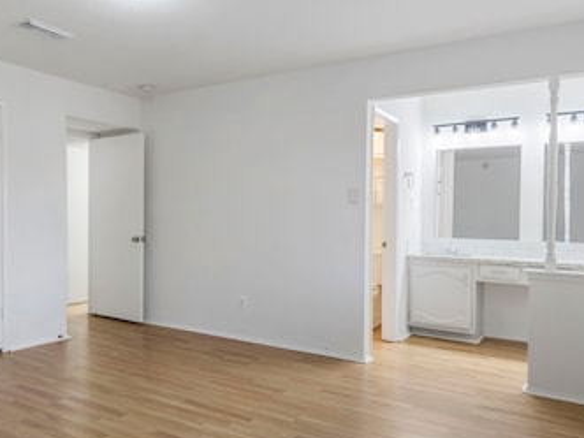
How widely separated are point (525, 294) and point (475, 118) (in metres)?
1.83

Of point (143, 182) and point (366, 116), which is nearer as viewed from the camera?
point (366, 116)

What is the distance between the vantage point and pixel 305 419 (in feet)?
10.2

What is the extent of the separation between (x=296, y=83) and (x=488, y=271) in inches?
101

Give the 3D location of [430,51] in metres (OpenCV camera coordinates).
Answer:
(1.02, -1.28, 4.17)

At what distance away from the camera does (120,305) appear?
5597mm

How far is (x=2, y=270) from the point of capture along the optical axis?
162 inches

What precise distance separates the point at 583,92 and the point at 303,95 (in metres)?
2.64

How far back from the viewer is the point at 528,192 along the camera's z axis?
5.53 meters

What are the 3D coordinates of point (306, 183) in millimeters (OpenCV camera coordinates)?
(104, -314, 4696)

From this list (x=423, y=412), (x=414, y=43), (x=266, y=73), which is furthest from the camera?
(x=266, y=73)

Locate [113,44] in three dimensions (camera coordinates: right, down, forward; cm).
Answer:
(-137, -133, 377)

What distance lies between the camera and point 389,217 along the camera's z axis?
5.25m

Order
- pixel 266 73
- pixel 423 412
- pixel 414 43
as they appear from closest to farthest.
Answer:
pixel 423 412
pixel 414 43
pixel 266 73

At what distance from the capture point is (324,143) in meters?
4.61

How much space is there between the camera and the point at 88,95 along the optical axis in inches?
194

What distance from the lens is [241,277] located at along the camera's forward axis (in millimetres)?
5017

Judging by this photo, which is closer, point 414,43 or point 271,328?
point 414,43

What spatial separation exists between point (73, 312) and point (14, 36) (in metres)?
3.57

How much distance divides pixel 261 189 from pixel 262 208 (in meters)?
0.18

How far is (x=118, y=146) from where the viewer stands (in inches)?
218

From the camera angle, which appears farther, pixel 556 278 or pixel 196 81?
pixel 196 81

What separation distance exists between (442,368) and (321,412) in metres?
1.50
